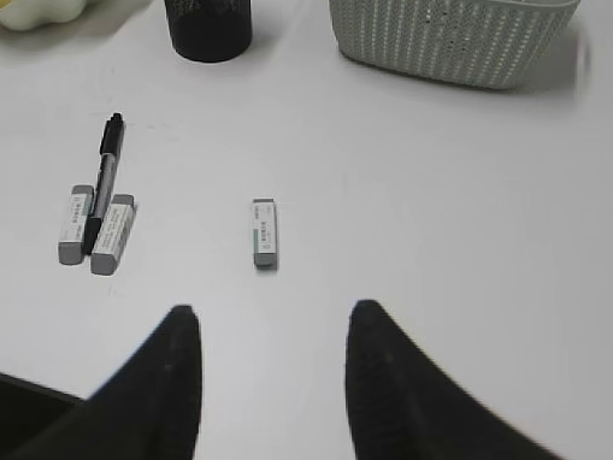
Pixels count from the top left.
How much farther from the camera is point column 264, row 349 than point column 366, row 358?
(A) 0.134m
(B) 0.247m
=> (B)
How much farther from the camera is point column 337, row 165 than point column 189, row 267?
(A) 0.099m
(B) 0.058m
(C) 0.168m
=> (B)
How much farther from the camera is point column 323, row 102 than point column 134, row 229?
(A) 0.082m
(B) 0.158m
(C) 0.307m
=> (A)
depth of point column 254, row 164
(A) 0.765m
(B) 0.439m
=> (B)
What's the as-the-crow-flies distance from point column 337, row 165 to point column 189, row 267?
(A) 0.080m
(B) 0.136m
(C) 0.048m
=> (B)
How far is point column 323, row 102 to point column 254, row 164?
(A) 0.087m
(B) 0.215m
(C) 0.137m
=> (A)
